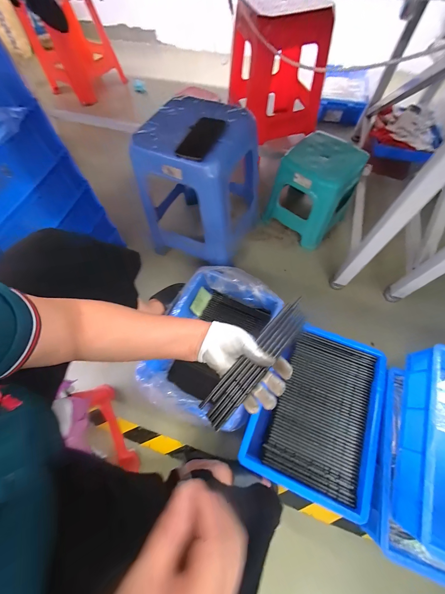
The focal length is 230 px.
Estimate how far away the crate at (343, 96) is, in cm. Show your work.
Edge pixels: (353, 71), (345, 126)
True size ≈ 30.8 cm
Size in the image = √((353 − 345)² + (126 − 71)²) = 56 px
Distance from the camera = focal length × true size ÷ size in the image = 230 × 30.8 ÷ 56 = 126.5 cm
